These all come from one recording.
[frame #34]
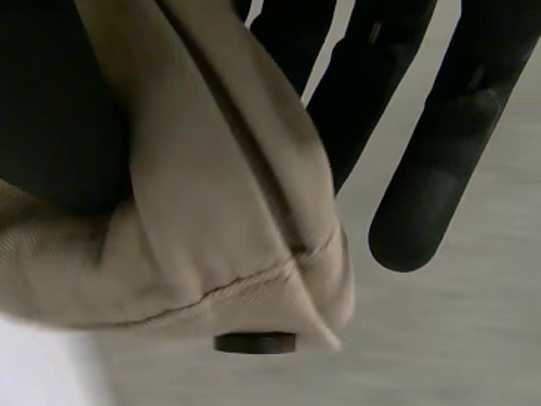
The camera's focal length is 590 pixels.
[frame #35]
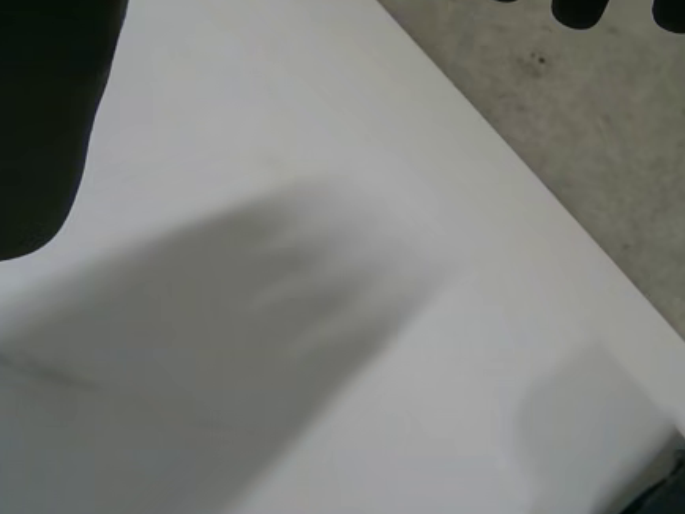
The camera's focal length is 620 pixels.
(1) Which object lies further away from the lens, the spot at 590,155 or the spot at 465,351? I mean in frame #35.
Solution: spot at 590,155
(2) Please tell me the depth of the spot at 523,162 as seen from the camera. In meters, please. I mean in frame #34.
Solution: 0.511
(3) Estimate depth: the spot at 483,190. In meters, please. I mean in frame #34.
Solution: 0.512
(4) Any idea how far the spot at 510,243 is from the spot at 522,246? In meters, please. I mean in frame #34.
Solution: 0.009
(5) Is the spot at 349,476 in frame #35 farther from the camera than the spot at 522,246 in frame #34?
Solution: no
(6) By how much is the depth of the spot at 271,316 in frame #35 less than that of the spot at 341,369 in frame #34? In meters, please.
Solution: 0.245
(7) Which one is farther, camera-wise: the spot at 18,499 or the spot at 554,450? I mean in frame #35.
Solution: spot at 554,450
